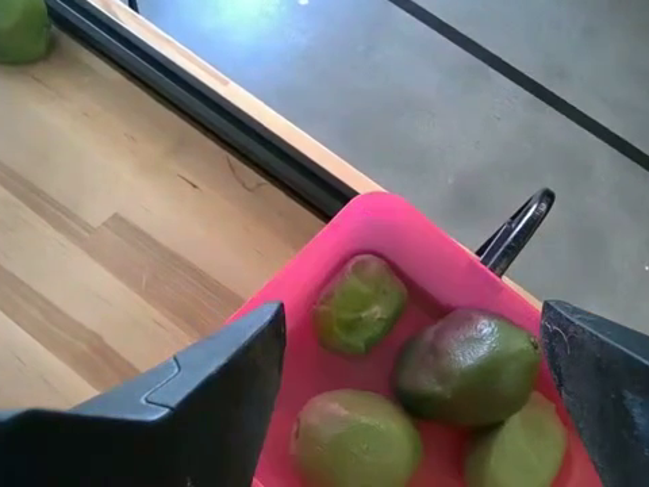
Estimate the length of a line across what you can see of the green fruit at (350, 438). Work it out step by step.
Actual size ~ 5.4 cm
Edge pixels: (292, 438), (419, 438)
Apparent size = 419 - 292 = 127 px
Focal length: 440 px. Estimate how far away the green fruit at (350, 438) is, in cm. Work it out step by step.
Depth = focal length * actual size / apparent size = 440 * 5.4 / 127 = 18.7 cm
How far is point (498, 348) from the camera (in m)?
0.185
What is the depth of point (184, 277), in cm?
23.6
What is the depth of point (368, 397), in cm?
19.1
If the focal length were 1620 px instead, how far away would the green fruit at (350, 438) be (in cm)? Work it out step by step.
Depth = focal length * actual size / apparent size = 1620 * 5.4 / 127 = 68.9 cm
